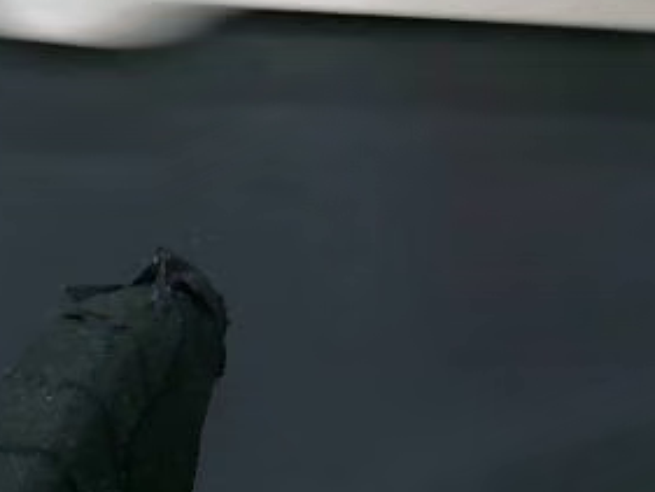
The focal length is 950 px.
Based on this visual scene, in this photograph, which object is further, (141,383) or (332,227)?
(332,227)

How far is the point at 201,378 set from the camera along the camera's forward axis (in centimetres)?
9.7

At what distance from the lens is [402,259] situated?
19.3 cm

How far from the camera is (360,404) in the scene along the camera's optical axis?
0.552 feet

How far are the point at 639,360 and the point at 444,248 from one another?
45mm

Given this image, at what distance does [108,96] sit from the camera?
222mm

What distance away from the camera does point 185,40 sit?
0.24 m

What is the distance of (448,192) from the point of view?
0.21 metres

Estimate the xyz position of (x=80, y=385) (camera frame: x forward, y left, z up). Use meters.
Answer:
(0.076, 0.018, -0.010)

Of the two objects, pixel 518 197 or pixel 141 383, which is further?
pixel 518 197

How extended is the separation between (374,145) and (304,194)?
0.02 metres

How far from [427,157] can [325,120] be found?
2.6 cm

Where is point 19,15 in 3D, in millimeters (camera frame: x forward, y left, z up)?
(223, 69, 53)

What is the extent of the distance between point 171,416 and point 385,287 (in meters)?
0.10

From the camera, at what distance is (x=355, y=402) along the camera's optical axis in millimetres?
169

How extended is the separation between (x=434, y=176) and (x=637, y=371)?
6.3 cm

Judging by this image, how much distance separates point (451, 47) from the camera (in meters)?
0.24

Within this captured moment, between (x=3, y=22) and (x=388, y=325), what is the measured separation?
0.380 feet

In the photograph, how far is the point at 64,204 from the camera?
198 mm

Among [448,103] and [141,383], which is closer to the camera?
[141,383]

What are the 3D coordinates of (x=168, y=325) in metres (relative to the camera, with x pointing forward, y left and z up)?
(0.089, 0.014, -0.007)
